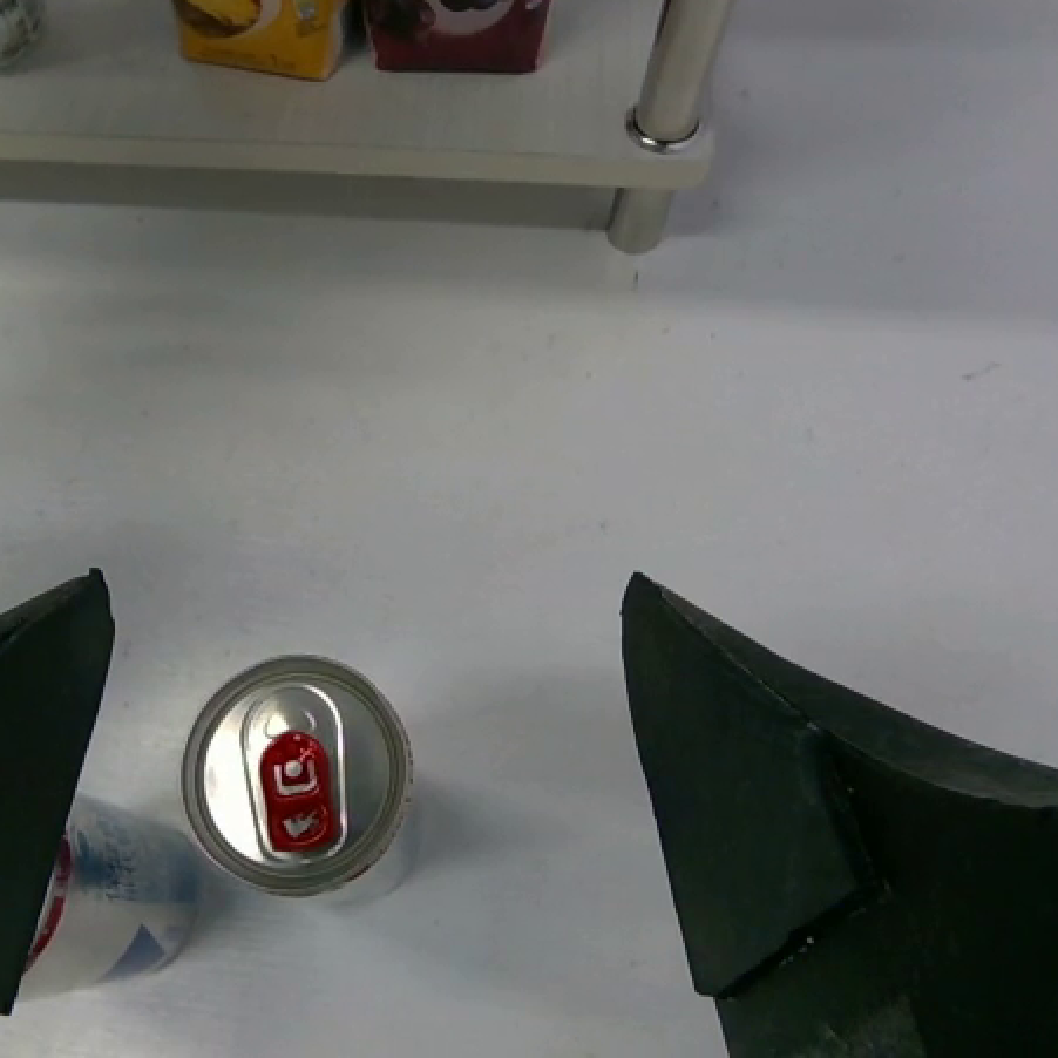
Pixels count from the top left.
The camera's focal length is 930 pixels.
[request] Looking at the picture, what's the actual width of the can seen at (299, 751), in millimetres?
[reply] 51 mm
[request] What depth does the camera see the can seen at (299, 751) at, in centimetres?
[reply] 20.6 cm
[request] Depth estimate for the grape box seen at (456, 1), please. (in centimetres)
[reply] 35.1 cm
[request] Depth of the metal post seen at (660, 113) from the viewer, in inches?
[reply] 14.0 in
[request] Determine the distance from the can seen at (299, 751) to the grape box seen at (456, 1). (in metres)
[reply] 0.289 m
